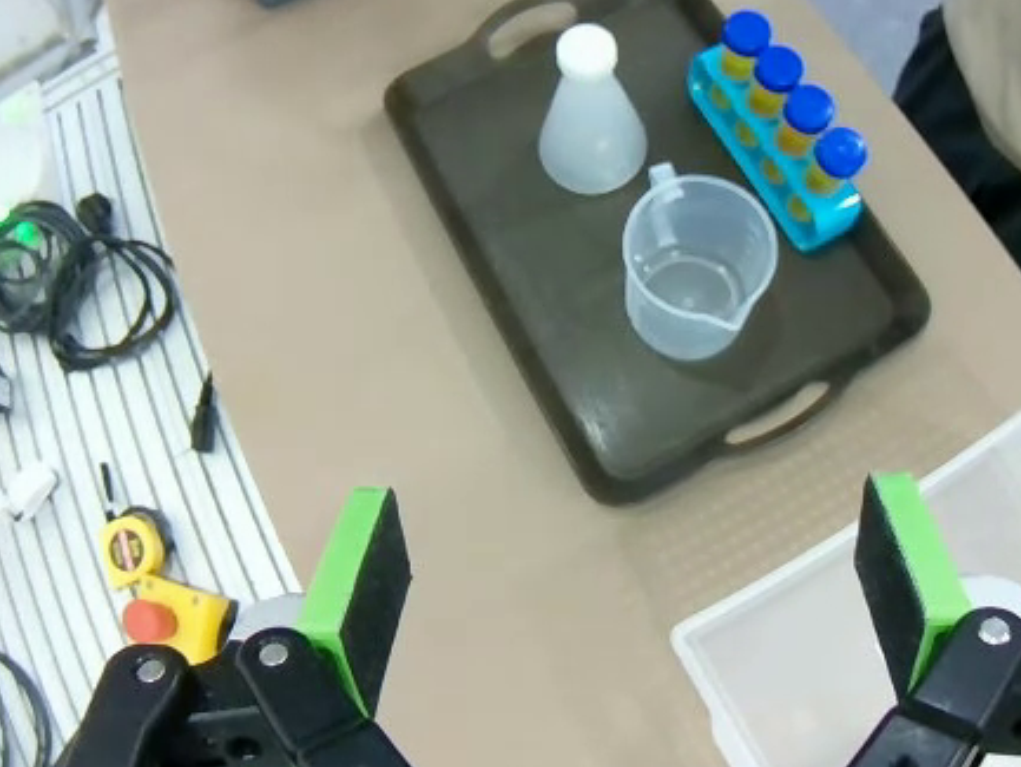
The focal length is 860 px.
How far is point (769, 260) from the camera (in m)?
0.521
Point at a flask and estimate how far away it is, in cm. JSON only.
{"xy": [588, 114], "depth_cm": 58.7}
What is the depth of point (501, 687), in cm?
52.8
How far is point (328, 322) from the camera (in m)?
0.630
